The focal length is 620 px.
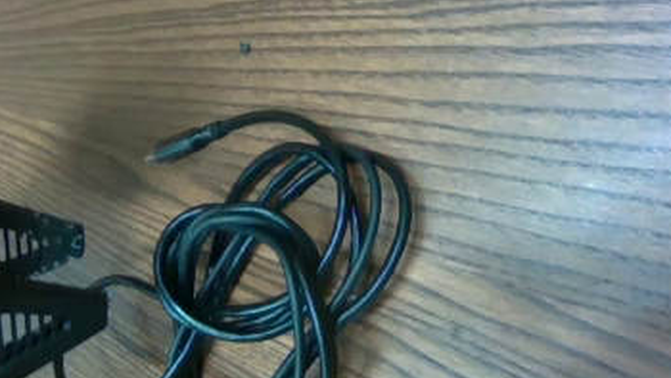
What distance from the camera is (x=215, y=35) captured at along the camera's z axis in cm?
28.0

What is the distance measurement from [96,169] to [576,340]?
23.7 centimetres

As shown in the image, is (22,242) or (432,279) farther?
(22,242)

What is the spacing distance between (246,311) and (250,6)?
0.13m

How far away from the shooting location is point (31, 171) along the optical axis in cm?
34.9

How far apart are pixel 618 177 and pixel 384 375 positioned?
103 mm

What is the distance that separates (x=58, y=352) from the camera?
216 millimetres

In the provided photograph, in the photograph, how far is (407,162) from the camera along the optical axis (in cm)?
23.3

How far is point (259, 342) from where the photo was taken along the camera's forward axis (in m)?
0.26

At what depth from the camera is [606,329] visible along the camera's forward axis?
0.20 meters

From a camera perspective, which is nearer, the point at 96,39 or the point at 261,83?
the point at 261,83

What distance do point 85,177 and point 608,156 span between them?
0.25 metres

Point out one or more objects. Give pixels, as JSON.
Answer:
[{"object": "cables", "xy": [278, 259]}]

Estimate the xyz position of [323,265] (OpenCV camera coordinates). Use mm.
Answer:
(-6, 29, 240)

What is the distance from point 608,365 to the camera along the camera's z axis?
20.0 centimetres

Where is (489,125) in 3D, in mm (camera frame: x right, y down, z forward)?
(50, -21, 219)

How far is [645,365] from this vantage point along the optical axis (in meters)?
0.20

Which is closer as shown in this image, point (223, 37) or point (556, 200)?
point (556, 200)
